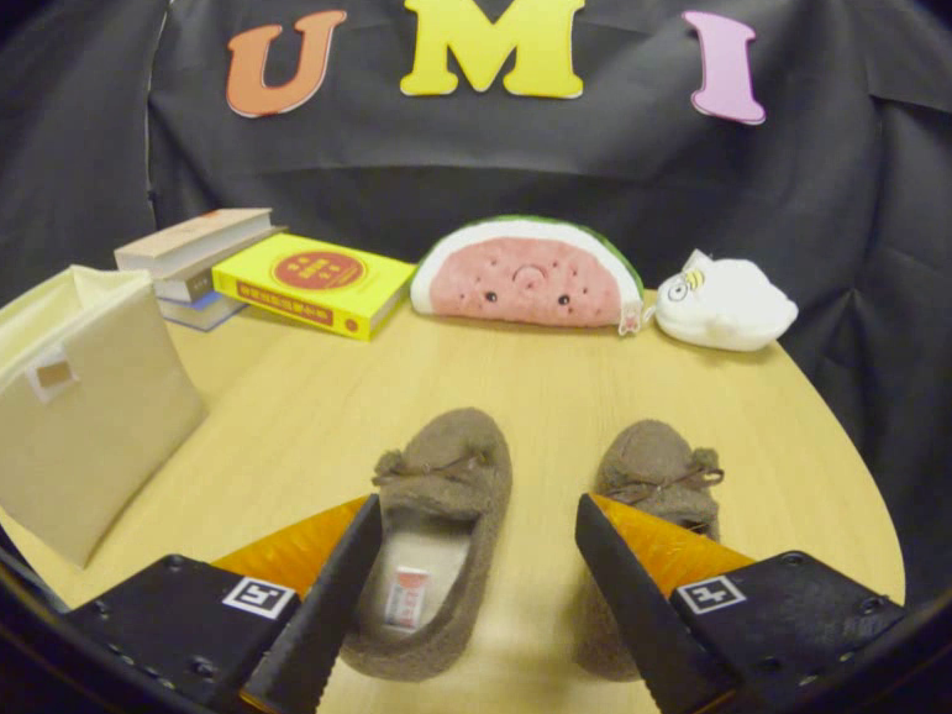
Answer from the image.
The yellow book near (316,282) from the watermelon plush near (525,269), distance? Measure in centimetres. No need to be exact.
28 cm
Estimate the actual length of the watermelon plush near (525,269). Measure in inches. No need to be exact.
11 in
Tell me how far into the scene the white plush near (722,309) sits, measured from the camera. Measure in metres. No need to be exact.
0.44 m
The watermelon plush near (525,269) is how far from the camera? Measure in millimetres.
479 mm
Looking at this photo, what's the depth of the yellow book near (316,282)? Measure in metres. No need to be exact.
0.51 m
